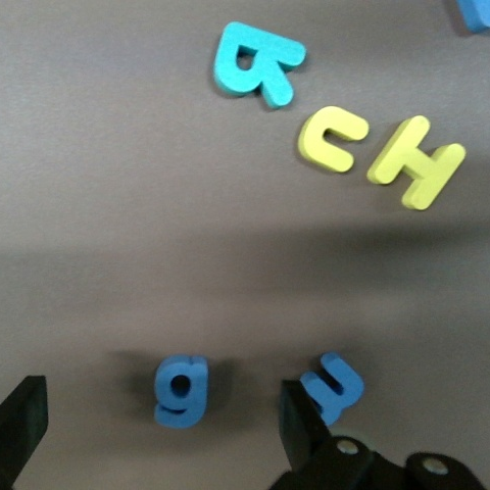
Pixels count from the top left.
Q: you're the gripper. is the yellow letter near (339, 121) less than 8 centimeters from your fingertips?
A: no
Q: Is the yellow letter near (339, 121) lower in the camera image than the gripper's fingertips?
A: no
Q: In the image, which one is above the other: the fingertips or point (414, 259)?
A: point (414, 259)
